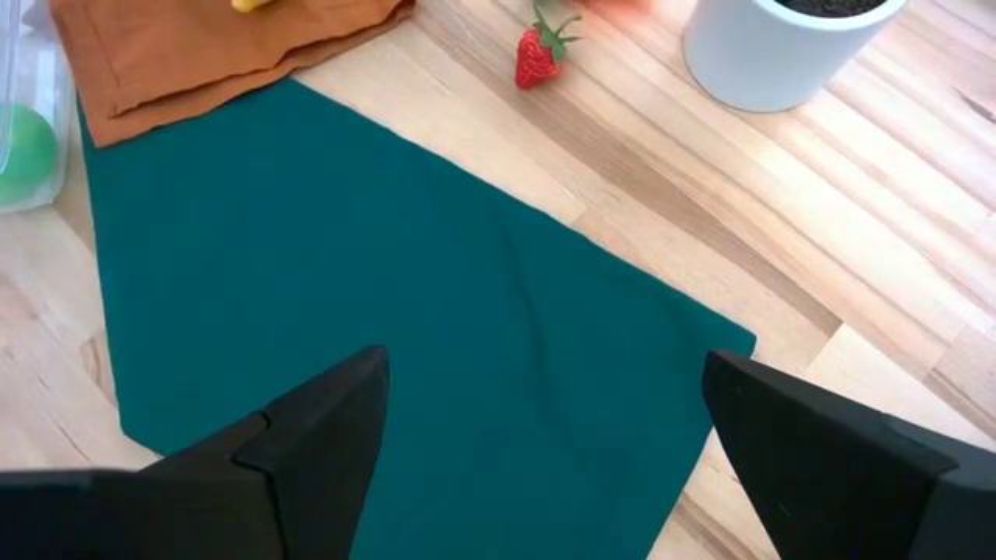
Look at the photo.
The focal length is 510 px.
from the camera's view, the strawberry at (540, 44) is, relative to the green ball, on the right.
Toward the strawberry at (540, 44), the green cloth at (302, 241) must move in the image in this vertical direction: up.
With respect to the green cloth at (302, 241), the fingertips show up on the right side of the frame.
In image terms, the vertical direction the green ball must move to reach the strawberry at (540, 44) is up.
